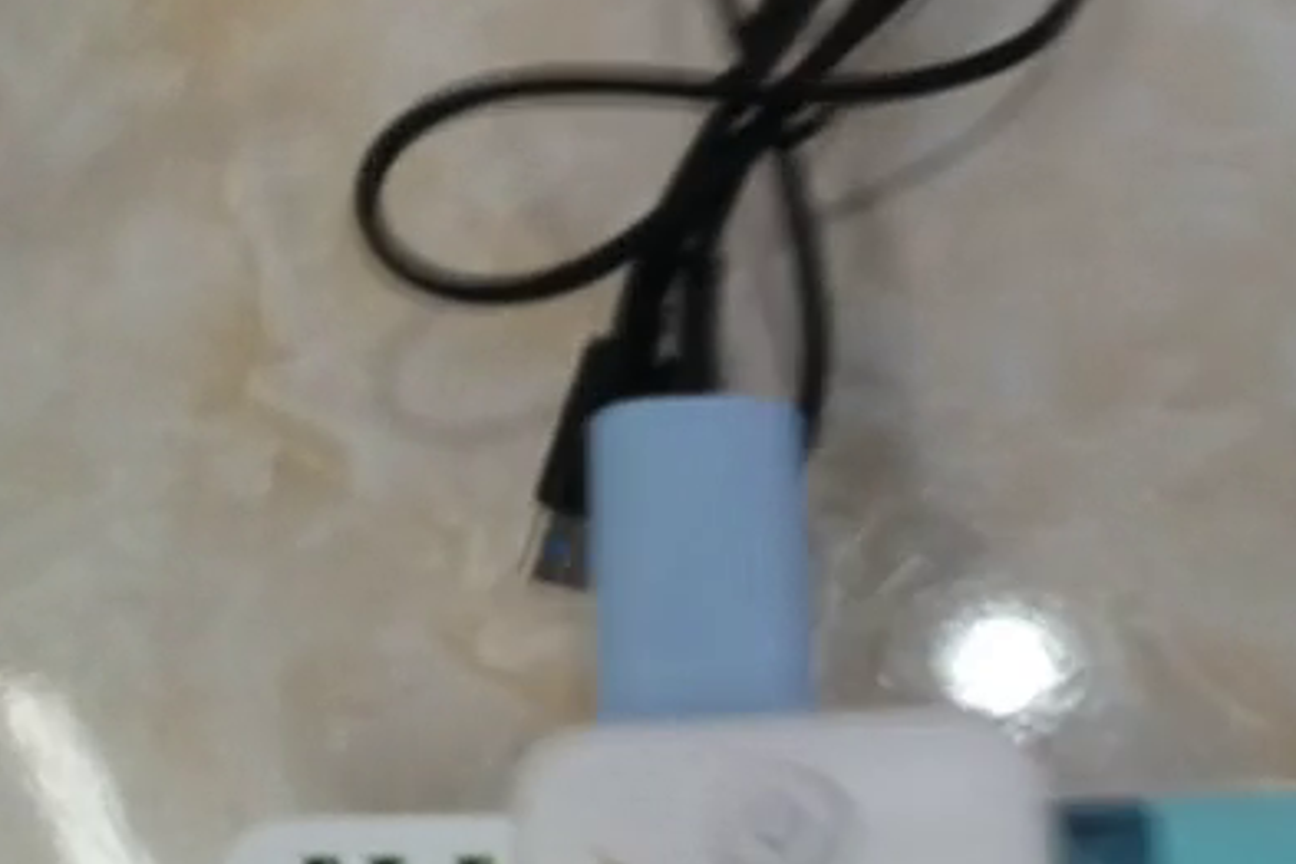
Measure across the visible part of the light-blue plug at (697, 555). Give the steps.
True span ≈ 2.6 cm
Edges: (588, 560), (805, 551)
Span in pixels = √((805 - 588)² + (560 - 551)²) = 217 px
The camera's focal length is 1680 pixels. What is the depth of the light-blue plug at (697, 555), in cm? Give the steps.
Distance = focal length × true span / span in pixels = 1680 × 2.6 / 217 = 20.1 cm
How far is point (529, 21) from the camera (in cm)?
30.0
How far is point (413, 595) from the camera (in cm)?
26.3
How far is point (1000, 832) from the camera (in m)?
0.17
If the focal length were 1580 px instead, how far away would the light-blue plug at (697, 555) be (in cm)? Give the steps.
Distance = focal length × true span / span in pixels = 1580 × 2.6 / 217 = 18.9 cm
